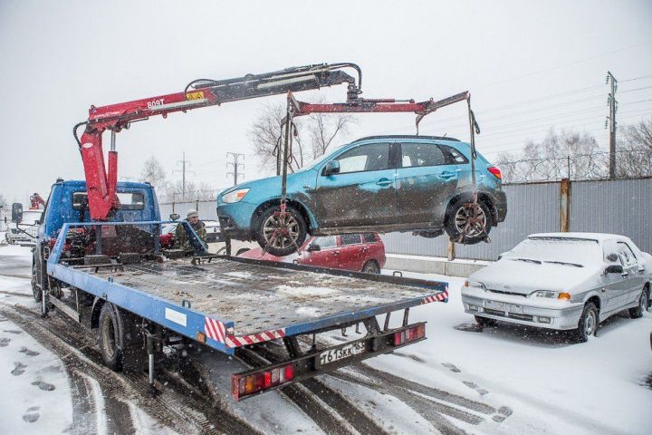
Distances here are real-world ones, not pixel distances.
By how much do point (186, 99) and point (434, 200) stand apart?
344 centimetres

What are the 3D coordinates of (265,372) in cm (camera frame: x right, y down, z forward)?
(-41, 106, 300)

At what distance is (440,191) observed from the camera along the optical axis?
5516mm

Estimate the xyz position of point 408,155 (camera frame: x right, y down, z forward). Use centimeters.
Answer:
(103, -77, 550)

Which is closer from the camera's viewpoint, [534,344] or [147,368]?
[147,368]

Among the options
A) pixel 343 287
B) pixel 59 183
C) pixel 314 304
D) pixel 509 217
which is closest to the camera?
pixel 314 304

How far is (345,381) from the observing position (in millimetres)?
4477

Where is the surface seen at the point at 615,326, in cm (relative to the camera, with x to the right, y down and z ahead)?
(440, 166, 671)

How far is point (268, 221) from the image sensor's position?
5.11 metres

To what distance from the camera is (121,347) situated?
14.3 feet

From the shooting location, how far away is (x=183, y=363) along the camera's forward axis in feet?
16.5

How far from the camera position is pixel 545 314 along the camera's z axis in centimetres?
559

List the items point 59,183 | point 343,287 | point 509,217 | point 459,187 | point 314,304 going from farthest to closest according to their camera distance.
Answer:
point 509,217 → point 59,183 → point 459,187 → point 343,287 → point 314,304

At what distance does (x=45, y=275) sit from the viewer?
6738 millimetres

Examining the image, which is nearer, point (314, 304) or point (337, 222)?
point (314, 304)

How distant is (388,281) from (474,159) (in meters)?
1.97

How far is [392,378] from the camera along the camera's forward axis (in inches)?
181

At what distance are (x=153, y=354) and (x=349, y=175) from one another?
2853 mm

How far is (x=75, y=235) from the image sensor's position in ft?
21.3

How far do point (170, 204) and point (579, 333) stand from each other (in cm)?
2070

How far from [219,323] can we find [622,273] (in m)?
6.16

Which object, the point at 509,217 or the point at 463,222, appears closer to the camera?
the point at 463,222

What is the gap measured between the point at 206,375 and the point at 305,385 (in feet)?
3.61
